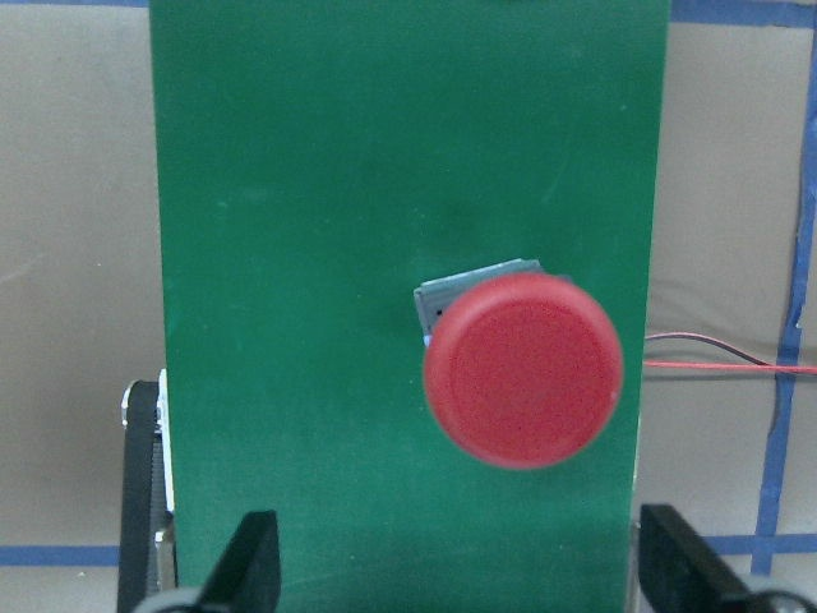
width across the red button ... 1.8 inches
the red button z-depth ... 5.4 inches
